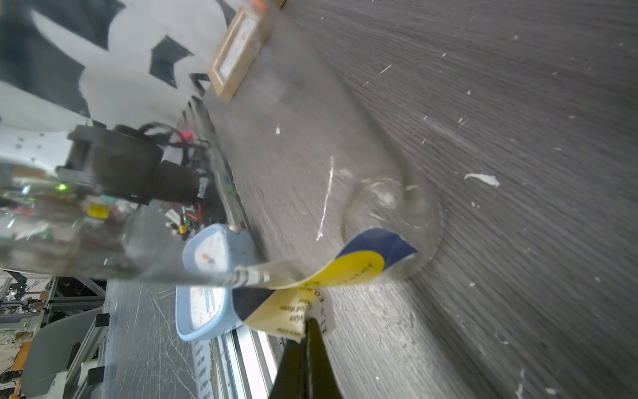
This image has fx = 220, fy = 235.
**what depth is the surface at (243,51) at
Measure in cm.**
About 34.4cm.

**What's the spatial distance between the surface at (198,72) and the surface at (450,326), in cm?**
About 61.8cm.

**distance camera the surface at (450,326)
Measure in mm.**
About 117mm.

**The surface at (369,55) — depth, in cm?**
About 19.6cm.

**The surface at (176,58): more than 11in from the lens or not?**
Yes.

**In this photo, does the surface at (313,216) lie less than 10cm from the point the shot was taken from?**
No.

